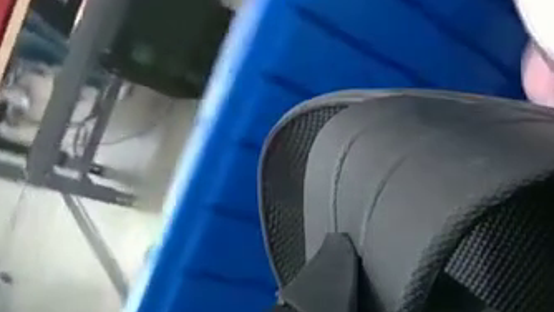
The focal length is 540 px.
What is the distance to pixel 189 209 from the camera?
9.44 inches

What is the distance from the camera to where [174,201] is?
239mm

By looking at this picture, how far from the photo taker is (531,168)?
0.239 ft

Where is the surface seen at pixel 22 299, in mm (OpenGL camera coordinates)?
(-1759, -998, -3821)

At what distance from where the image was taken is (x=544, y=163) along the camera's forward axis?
0.07 meters

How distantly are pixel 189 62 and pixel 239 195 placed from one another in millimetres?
2392

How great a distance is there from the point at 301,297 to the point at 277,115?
17.3 centimetres

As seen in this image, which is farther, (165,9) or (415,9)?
(165,9)

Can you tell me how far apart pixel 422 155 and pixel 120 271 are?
288.3cm

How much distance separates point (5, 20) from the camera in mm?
2333

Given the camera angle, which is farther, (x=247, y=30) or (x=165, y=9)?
(x=165, y=9)

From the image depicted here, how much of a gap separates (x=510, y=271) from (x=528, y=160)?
0.07 meters

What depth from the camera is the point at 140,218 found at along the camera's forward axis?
9.062 feet

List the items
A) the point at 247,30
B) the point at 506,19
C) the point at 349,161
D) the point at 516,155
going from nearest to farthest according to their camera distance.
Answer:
the point at 516,155 < the point at 349,161 < the point at 247,30 < the point at 506,19

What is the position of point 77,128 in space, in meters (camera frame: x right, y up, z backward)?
(-1.036, 0.142, -2.879)

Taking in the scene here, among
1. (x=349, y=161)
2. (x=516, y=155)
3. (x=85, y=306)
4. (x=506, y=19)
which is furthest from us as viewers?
(x=85, y=306)

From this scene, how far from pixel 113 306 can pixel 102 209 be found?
2.141ft

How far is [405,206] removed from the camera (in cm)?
8.5

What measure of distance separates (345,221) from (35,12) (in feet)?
8.81

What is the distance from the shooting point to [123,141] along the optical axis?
3.11m

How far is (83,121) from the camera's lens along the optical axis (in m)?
2.87

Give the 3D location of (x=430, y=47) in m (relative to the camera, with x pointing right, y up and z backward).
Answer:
(0.080, 0.056, -0.275)
